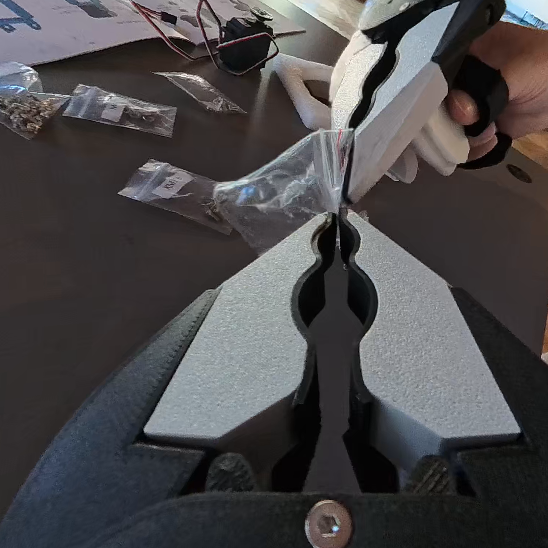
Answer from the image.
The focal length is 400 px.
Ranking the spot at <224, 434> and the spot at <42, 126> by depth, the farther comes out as the spot at <42, 126>.
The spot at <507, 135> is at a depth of 9 inches.
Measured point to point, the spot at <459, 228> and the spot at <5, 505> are 12 inches apart.
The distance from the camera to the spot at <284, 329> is 3 inches.
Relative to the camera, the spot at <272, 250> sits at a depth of 4 inches.
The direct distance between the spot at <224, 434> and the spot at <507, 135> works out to 10 inches.
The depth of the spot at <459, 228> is 12 inches.
